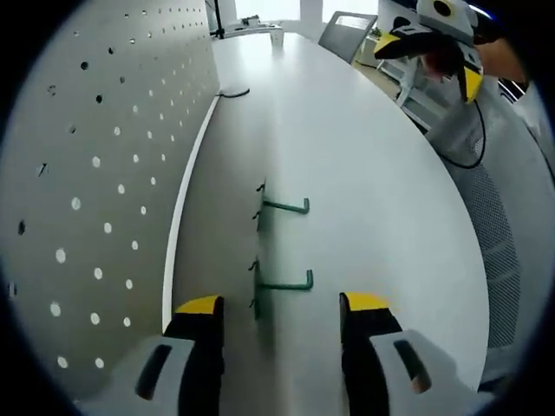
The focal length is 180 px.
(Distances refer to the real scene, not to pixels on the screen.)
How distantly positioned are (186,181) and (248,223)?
8.4 centimetres

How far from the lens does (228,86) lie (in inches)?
11.84

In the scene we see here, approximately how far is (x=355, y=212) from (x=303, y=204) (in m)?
0.049

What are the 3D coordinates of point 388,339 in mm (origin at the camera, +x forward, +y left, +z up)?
(54, -47, -55)

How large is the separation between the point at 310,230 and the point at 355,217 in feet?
0.142

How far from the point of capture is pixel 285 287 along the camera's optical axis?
12.4 cm

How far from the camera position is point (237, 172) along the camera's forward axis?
18.0 centimetres

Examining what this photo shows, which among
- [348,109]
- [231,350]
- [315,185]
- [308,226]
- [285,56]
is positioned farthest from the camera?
[285,56]

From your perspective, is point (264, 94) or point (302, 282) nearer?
point (302, 282)

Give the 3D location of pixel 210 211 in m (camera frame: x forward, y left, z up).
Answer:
(0.158, 0.063, 0.001)

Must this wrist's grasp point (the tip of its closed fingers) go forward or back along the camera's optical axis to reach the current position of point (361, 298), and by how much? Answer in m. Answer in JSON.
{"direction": "back", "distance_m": 0.033}

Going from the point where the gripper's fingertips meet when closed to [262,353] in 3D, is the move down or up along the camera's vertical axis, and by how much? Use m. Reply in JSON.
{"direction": "down", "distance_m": 0.049}

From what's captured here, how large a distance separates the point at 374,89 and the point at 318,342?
46.1cm

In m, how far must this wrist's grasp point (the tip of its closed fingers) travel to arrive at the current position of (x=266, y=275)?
0.010

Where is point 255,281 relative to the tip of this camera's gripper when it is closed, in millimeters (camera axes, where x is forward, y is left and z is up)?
(4, 15, -1)

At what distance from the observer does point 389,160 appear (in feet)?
0.618

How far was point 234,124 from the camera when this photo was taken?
0.734 feet

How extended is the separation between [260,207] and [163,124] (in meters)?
0.116

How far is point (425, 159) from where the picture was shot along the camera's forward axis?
0.638ft

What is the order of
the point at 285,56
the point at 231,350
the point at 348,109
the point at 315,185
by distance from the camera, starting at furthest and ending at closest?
1. the point at 285,56
2. the point at 348,109
3. the point at 315,185
4. the point at 231,350

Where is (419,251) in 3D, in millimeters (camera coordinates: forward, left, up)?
(133, -131, -38)

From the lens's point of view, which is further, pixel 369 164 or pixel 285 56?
pixel 285 56

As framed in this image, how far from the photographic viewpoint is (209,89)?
22.7cm

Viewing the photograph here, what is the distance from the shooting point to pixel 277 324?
0.112 metres

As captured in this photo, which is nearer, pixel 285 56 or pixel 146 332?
pixel 146 332

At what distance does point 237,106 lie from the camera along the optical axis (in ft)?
0.824

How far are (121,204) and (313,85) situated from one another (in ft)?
1.185
